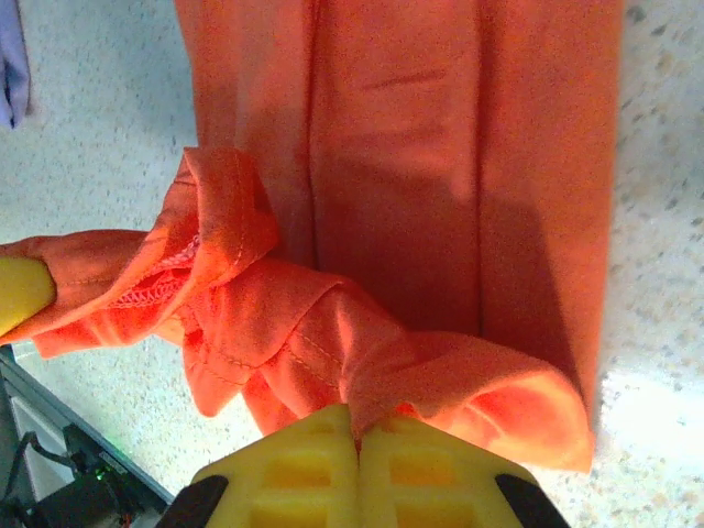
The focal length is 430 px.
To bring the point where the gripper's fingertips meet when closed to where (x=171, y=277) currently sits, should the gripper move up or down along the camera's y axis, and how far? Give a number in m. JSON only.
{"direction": "up", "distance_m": 0.032}

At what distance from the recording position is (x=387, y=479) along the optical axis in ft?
0.208

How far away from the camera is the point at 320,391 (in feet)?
0.387

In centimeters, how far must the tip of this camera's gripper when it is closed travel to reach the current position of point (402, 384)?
1.7

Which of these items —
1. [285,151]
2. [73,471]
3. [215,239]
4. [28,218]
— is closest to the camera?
[215,239]

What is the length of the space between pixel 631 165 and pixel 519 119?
0.035 meters

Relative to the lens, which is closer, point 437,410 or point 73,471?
point 437,410

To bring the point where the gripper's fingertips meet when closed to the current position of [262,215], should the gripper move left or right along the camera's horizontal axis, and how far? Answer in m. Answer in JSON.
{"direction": "left", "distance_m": 0.030}

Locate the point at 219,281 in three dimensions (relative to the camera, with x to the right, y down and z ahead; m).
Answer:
(-0.040, 0.004, 0.127)

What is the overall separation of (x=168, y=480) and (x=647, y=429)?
0.364m

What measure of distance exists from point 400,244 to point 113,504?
1.347 ft

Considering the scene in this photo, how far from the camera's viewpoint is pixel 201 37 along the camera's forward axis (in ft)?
0.668

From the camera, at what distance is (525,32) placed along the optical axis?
0.127 meters

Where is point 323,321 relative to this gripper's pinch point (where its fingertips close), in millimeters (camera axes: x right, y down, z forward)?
(-10, -20, 27)

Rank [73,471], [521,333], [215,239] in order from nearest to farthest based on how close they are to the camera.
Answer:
[215,239]
[521,333]
[73,471]

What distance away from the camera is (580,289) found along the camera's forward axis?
0.136m

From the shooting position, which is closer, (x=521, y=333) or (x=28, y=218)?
(x=521, y=333)

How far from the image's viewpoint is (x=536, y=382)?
0.107 metres

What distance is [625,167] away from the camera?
125mm

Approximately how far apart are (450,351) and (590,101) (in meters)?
0.084

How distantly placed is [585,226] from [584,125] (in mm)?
30

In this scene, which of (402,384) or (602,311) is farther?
(602,311)

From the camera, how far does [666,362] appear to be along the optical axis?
13.2 centimetres

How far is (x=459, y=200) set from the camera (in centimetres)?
14.9

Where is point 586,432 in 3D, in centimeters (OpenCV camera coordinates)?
(7.0, 4.9, 12.8)

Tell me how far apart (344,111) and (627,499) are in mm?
174

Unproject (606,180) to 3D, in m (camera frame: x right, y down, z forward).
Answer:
(0.075, -0.026, 0.126)
